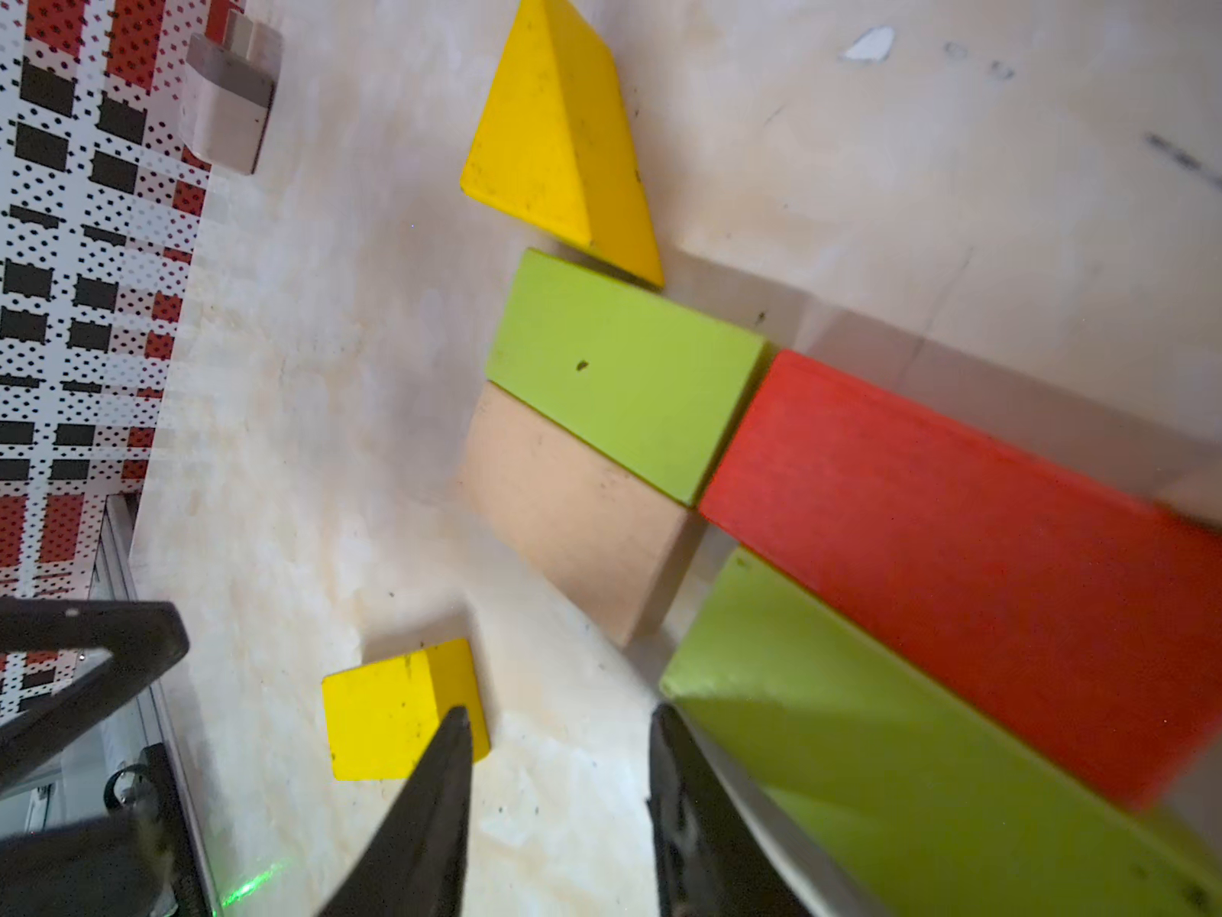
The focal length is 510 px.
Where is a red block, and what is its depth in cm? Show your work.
Location: (1084, 613)
Opposite edges: (937, 679), (1050, 464)
Apparent size = √((1050 - 937)² + (679 - 464)²) = 243 px
Physical size ≈ 2.9 cm
Distance = focal length × physical size / apparent size = 510 × 2.9 / 243 = 6.1 cm
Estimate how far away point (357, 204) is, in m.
0.194
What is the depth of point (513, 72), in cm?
10.1
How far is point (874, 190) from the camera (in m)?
0.087
